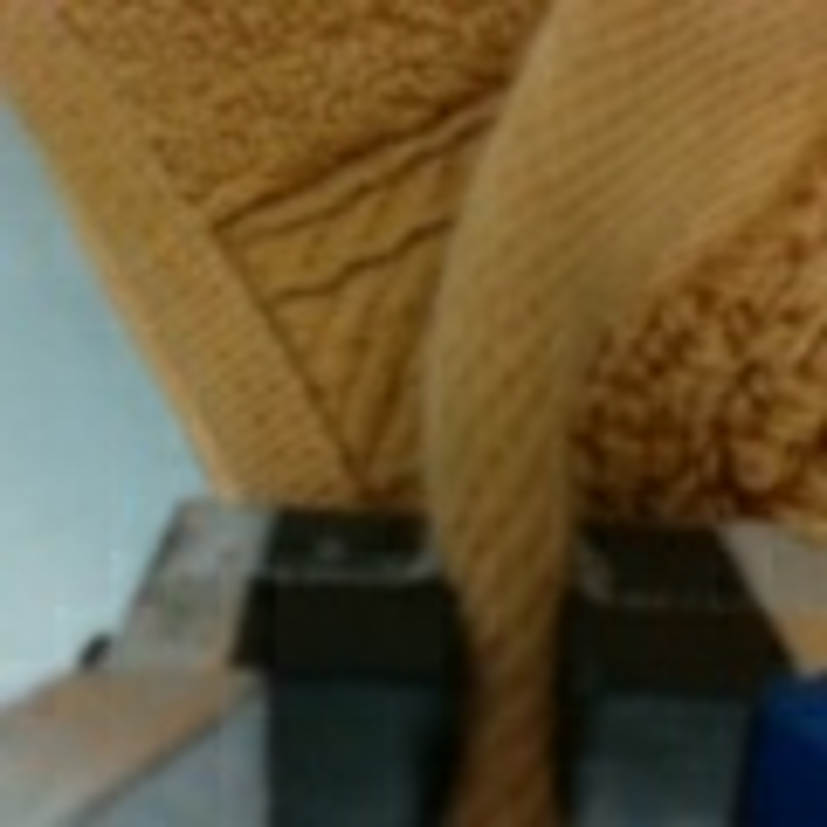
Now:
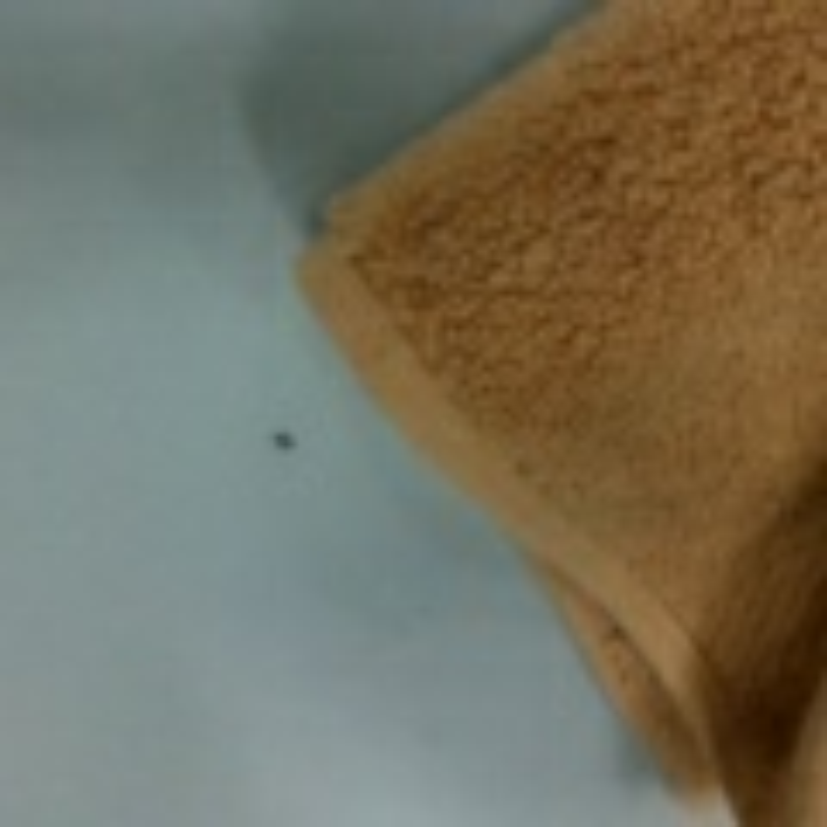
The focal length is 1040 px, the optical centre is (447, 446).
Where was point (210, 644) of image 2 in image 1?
out of view
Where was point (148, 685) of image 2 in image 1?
out of view
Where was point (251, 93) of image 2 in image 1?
out of view
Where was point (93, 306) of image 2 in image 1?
out of view
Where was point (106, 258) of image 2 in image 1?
out of view
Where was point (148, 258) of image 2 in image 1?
out of view
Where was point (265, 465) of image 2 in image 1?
out of view
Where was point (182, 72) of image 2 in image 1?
out of view
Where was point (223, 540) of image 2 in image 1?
out of view
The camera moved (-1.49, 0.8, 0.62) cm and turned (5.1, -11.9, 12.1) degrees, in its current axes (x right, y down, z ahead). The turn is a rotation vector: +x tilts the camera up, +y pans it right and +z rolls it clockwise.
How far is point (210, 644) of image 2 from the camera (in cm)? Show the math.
Match in image 1: out of view, so can't triangulate
Estimated depth ≈ 18.0 cm
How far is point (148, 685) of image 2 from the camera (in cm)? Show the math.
Match in image 1: out of view, so can't triangulate
Estimated depth ≈ 18.3 cm
